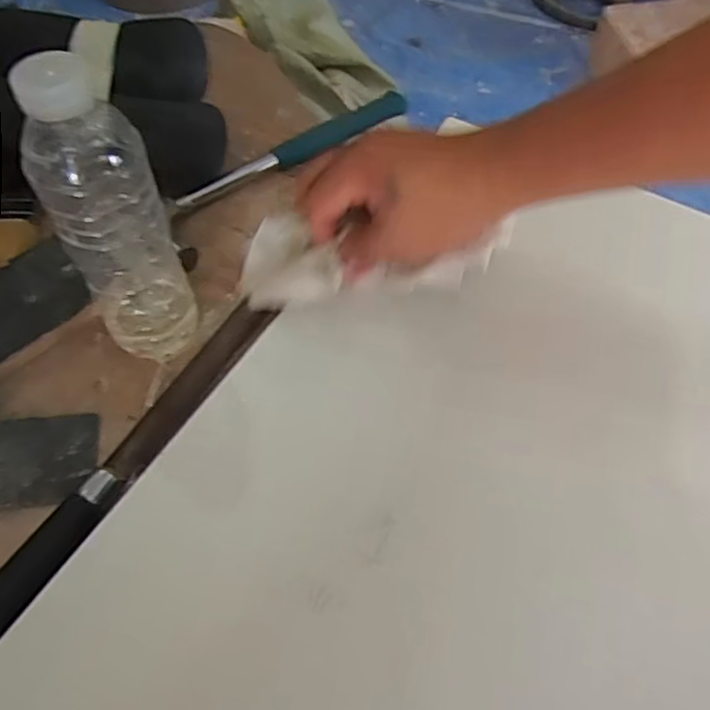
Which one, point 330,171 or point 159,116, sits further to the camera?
point 159,116

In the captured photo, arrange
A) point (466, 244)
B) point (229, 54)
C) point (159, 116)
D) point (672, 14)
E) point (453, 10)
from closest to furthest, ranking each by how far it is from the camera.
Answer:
1. point (466, 244)
2. point (159, 116)
3. point (229, 54)
4. point (672, 14)
5. point (453, 10)

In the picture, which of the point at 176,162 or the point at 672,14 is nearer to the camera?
the point at 176,162

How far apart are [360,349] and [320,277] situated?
1.94 inches

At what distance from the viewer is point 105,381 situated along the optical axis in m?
0.409

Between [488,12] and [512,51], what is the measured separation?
0.286 meters

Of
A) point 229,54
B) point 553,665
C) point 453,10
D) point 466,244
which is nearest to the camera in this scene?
point 553,665

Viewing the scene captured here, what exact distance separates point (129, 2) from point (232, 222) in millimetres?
2331

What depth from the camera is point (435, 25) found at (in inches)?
79.14

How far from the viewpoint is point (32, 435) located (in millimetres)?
379

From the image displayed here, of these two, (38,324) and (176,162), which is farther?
(176,162)

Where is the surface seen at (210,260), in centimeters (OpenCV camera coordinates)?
(-10.2, -6.6, 46.1)

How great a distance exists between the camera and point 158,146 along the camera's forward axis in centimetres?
44.9

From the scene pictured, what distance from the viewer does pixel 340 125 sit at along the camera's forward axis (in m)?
0.524

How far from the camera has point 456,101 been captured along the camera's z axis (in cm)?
170.7

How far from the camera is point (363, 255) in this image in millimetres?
398

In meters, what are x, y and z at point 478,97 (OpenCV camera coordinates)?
(0.323, -0.675, 1.718)

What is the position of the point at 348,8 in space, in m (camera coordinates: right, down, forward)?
(-0.020, -1.078, 2.038)

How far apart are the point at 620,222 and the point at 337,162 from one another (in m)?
0.206

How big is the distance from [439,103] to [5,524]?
161.4 cm

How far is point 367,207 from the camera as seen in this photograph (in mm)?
379

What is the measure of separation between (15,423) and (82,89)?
199 mm

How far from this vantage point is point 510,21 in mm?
2039
